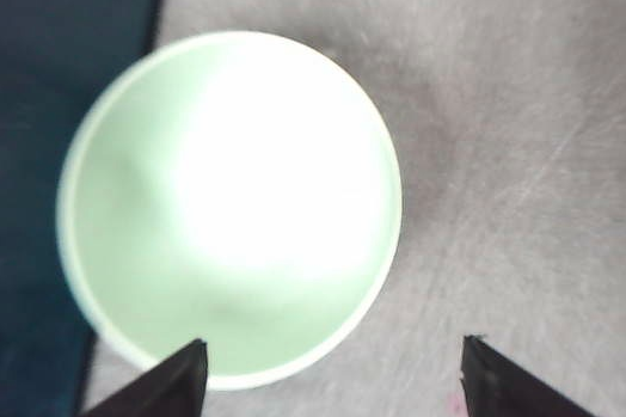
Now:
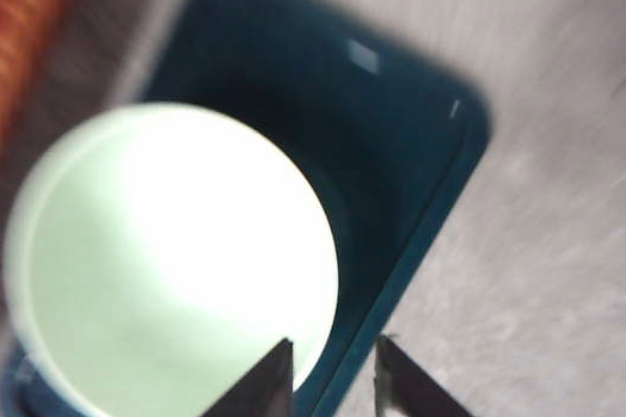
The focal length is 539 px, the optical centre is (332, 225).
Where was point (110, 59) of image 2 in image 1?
out of view
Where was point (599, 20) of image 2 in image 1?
out of view
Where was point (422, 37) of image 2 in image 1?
out of view
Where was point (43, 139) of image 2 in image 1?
out of view
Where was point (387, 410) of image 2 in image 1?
on the gripper
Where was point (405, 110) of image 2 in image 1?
out of view
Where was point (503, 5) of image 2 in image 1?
out of view
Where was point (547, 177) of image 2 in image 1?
out of view
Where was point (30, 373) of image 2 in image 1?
out of view
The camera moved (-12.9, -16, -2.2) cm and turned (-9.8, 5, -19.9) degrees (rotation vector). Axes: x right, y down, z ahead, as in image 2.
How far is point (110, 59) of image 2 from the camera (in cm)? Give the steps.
Match in image 1: out of view, so can't triangulate
Depth ≈ 27.5 cm
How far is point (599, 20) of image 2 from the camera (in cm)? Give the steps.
Match in image 1: out of view, so can't triangulate
Depth ≈ 25.8 cm
